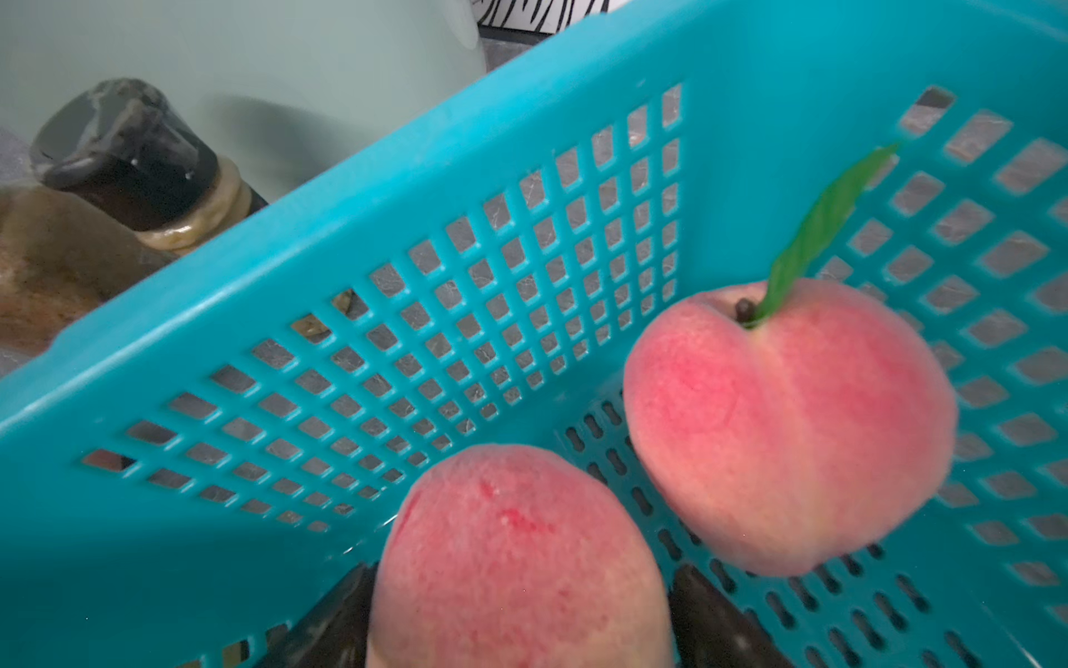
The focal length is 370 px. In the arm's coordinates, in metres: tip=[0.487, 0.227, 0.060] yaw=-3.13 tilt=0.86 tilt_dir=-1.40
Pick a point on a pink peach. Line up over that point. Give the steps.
Pink peach: pixel (515, 556)
Spot straight below the gripper: (525, 545)
Error right in the picture ≈ 0.003 m
Error up in the picture ≈ 0.001 m
Picture right, in the arm's axes = (cos(yaw), sin(yaw)) = (cos(-3.13), sin(-3.13)) = (-1.000, -0.012)
Picture up, in the arm's axes = (-sin(yaw), cos(yaw)) = (0.012, -1.000)
Move = error right · picture right + error up · picture up = 0.003 · (-1.000, -0.012) + 0.001 · (0.012, -1.000) = (-0.003, -0.001) m
Target = tip + move = (0.487, 0.227) + (-0.003, -0.001) = (0.484, 0.226) m
Length of the move = √((-0.003)² + (-0.001)²) = 0.003 m
Lined up before moving (within 0.02 m)? 0.003 < 0.02, so yes
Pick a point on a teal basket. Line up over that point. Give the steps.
Teal basket: pixel (346, 230)
Spot straight below the gripper: (525, 545)
Error right in the picture ≈ -0.030 m
Error up in the picture ≈ 0.059 m
Picture right, in the arm's axes = (cos(yaw), sin(yaw)) = (cos(-3.13), sin(-3.13)) = (-1.000, -0.012)
Picture up, in the arm's axes = (-sin(yaw), cos(yaw)) = (0.012, -1.000)
Move = error right · picture right + error up · picture up = -0.030 · (-1.000, -0.012) + 0.059 · (0.012, -1.000) = (0.031, -0.059) m
Target = tip + move = (0.487, 0.227) + (0.031, -0.059) = (0.518, 0.168) m
Length of the move = √(0.031² + (-0.059)²) = 0.067 m
Lined up before moving (within 0.02 m)? 0.067 ≥ 0.02, so no
